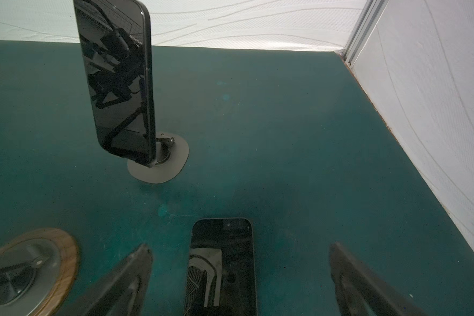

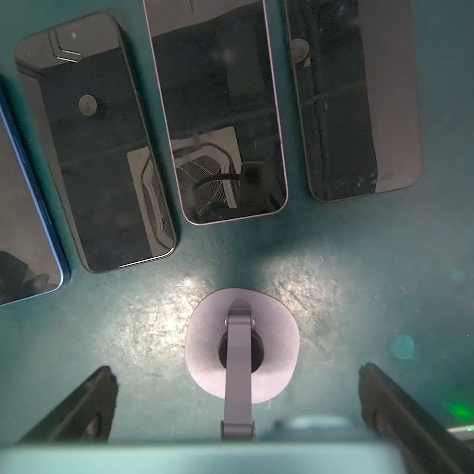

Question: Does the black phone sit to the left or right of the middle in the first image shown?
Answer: left

